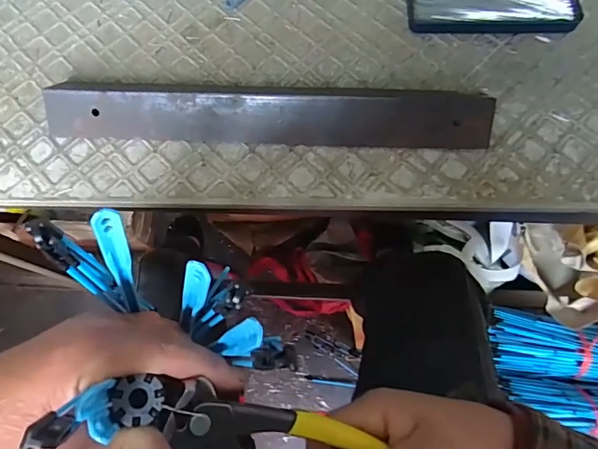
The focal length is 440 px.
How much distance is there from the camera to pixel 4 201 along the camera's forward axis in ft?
0.980

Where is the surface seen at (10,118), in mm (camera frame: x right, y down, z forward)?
(-222, -82, 317)

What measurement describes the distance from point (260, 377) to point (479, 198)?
0.785 m

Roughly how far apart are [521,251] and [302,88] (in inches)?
25.97

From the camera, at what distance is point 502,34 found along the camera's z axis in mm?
351

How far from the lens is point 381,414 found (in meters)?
0.253

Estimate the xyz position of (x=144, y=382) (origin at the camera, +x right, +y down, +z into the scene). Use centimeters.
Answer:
(-6.9, 7.0, 19.6)

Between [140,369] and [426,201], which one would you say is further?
[426,201]

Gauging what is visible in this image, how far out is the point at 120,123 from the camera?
309 millimetres

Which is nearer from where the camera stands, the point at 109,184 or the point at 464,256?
the point at 109,184

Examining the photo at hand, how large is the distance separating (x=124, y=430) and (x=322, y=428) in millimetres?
97

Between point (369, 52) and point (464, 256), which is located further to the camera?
point (464, 256)

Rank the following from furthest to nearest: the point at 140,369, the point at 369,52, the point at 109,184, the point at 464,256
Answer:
1. the point at 464,256
2. the point at 369,52
3. the point at 109,184
4. the point at 140,369

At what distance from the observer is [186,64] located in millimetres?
335

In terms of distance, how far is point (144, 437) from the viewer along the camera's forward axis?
0.188m

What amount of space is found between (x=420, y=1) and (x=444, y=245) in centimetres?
61.9

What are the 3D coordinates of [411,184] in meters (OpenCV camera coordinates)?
(0.078, -0.029, 0.315)

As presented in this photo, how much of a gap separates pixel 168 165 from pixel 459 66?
234 mm

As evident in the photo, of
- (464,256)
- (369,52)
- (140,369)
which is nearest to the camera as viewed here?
(140,369)

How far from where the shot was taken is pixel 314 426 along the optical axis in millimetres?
229

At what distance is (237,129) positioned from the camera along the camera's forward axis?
311 mm

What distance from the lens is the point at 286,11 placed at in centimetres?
35.2

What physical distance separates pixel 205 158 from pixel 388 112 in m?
0.133
